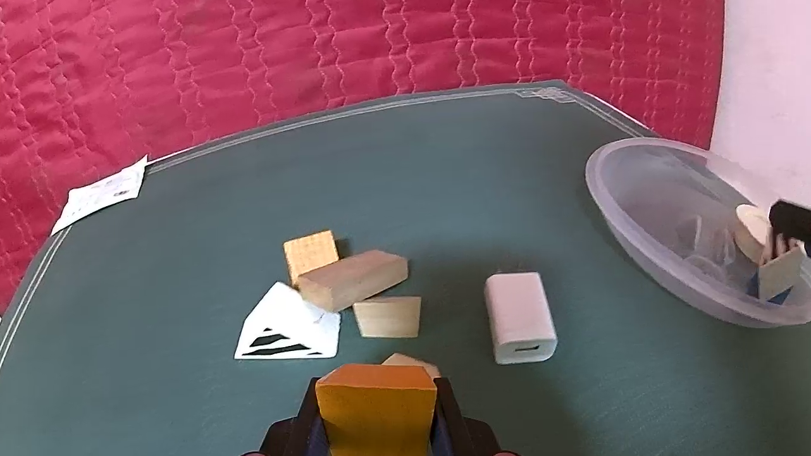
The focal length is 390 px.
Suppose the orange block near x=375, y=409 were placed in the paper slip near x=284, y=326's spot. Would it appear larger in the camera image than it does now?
no
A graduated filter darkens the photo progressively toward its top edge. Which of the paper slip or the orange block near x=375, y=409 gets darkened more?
the paper slip
